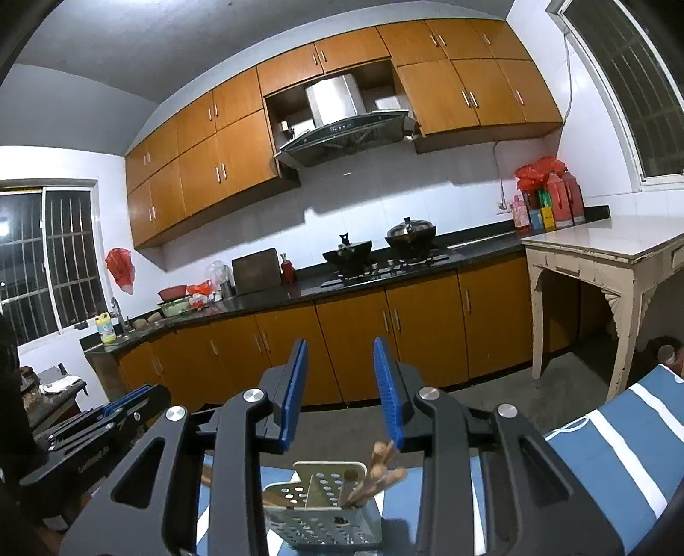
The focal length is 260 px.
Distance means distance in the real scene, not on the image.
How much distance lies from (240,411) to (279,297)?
1536 millimetres

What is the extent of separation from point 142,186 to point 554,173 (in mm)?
3303

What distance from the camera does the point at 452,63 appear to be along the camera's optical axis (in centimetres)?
120.5

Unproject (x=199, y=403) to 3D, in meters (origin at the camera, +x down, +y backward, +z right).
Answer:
(1.006, -1.713, -1.137)

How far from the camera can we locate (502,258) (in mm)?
1194

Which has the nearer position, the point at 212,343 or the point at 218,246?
the point at 212,343

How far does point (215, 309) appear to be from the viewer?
1755 mm

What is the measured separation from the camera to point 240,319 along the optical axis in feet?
5.05

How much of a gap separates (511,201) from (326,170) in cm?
143.3

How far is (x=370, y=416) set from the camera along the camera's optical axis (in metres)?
1.40

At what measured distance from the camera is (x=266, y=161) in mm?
1552

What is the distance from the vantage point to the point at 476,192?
5.522 ft

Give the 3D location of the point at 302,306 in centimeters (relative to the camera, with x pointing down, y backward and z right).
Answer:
(15.9, -144.5, -21.7)

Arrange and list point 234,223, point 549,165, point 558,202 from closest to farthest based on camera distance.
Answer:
point 558,202, point 549,165, point 234,223

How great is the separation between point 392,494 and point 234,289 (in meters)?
2.10

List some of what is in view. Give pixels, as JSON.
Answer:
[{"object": "striped cloth", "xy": [616, 445]}, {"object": "holder", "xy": [329, 509]}]

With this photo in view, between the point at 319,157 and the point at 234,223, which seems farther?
the point at 234,223

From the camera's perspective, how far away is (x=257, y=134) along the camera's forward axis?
5.017 ft
